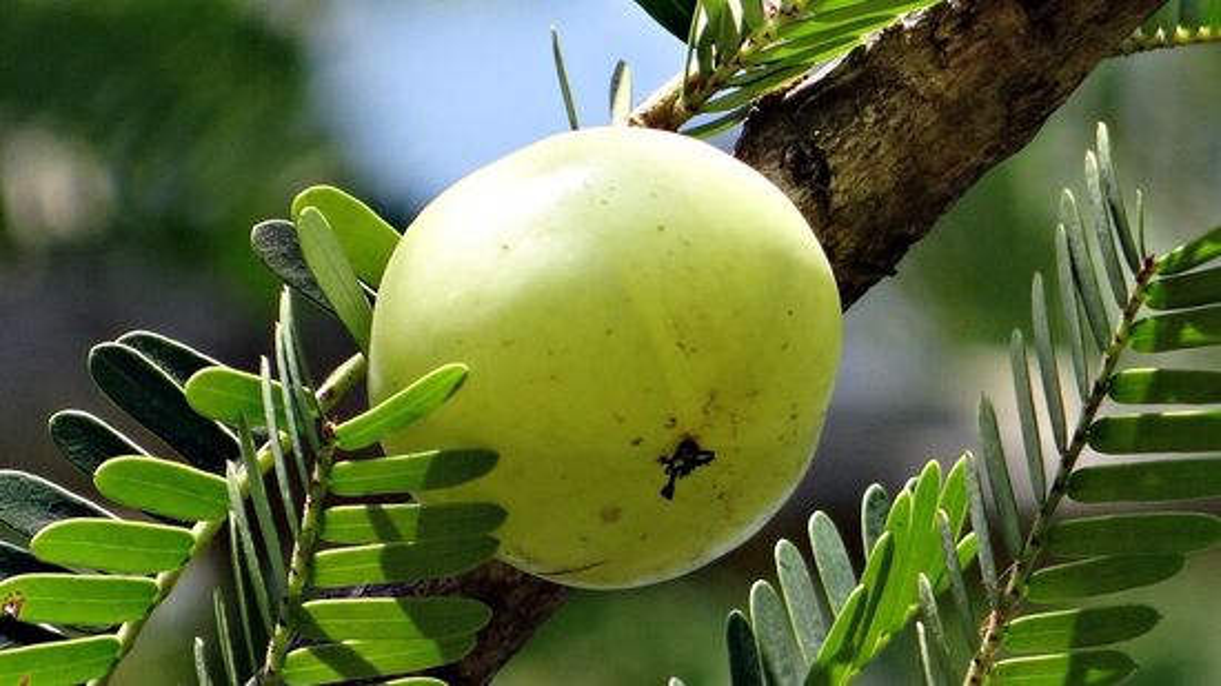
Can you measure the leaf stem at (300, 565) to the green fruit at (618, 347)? ~2.7 cm
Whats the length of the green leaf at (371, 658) ~1.3 cm
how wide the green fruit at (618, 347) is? ~3.0 cm
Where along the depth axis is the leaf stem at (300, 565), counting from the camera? ~19.2 cm
